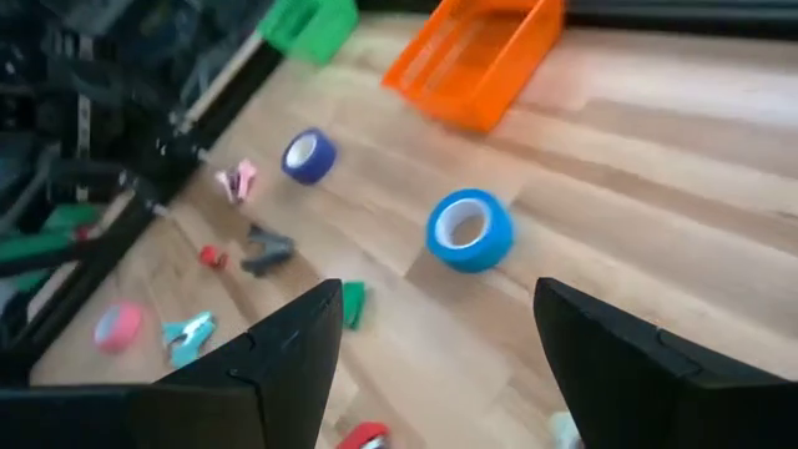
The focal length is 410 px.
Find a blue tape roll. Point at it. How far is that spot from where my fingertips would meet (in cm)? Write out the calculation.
Where the fingertips would meet: pixel (445, 294), depth: about 10.9 cm
Blue tape roll: pixel (471, 257), depth: about 28.7 cm
Ahead = object depth - fingertip depth = 28.7 - 10.9 = 17.8 cm
Right of the fingertips: about 3.6 cm
Down from the fingertips: about 0.4 cm
Distance = sqrt(ahead^2 + right^2 + down^2) = sqrt(17.8^2 + 3.6^2 + 0.4^2) = 18.2 cm
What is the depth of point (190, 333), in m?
0.424
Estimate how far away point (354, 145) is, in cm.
45.6
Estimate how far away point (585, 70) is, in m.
0.340
